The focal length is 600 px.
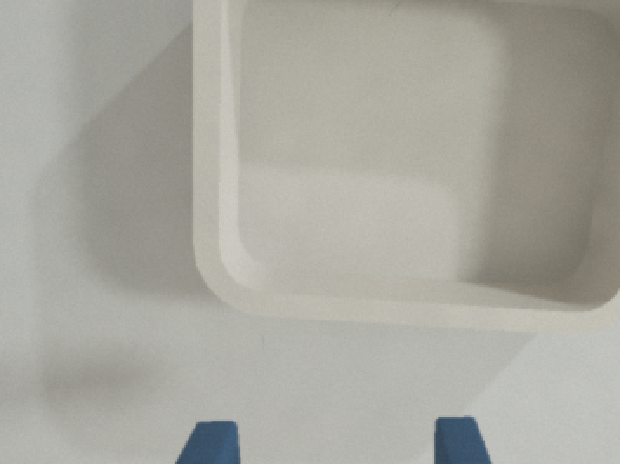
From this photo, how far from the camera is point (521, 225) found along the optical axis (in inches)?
7.42

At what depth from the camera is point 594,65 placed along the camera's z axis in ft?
0.59

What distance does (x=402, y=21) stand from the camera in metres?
0.18

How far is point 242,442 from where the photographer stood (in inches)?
8.26

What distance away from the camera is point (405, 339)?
0.657 feet

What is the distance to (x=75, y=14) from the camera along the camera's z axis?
189 millimetres

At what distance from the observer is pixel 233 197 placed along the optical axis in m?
0.18
